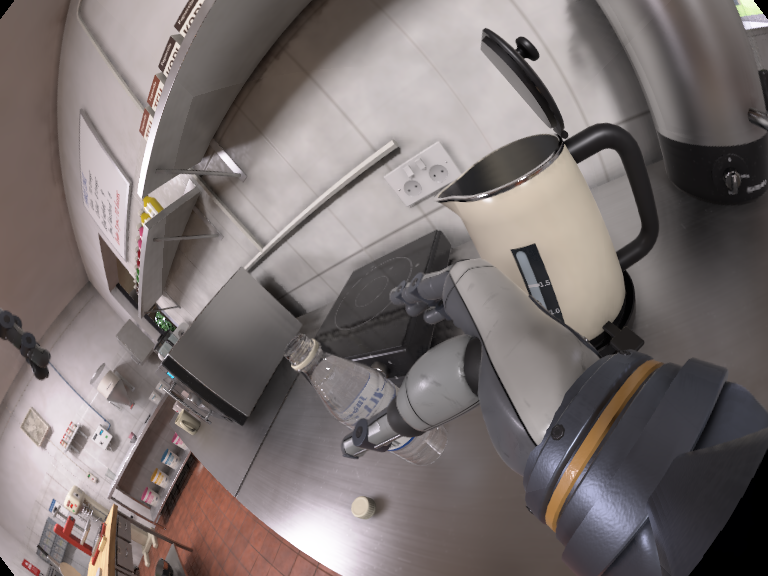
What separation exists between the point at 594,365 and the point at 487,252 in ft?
0.644

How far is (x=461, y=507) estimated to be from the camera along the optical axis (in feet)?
0.722

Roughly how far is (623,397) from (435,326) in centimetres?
43.7

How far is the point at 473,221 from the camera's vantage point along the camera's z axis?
0.232 m

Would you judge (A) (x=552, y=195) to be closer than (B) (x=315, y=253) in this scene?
Yes

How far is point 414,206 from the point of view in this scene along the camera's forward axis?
605 millimetres

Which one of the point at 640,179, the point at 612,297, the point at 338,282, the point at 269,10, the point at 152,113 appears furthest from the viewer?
the point at 338,282

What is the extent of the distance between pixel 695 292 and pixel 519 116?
0.403 m

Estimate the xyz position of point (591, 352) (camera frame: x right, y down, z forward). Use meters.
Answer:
(0.064, 0.020, 0.069)

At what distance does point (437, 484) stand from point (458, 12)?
69.2 cm

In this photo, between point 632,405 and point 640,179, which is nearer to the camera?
point 632,405

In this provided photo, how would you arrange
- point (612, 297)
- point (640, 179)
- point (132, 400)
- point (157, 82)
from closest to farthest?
point (640, 179)
point (612, 297)
point (157, 82)
point (132, 400)

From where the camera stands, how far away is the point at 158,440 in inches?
111.53

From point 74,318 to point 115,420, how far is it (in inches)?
63.49

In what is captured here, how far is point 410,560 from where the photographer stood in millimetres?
196

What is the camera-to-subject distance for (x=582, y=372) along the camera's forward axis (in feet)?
0.206

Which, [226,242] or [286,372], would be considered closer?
[286,372]

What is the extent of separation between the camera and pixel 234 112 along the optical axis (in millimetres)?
544

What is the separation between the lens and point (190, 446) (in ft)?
2.723

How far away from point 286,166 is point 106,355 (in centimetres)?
453.0

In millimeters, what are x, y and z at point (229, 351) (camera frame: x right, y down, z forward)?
(-423, 174, 681)

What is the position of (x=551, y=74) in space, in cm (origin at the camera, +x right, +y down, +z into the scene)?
(29.0, -37.0, 32.8)

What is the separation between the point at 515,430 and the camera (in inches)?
2.53
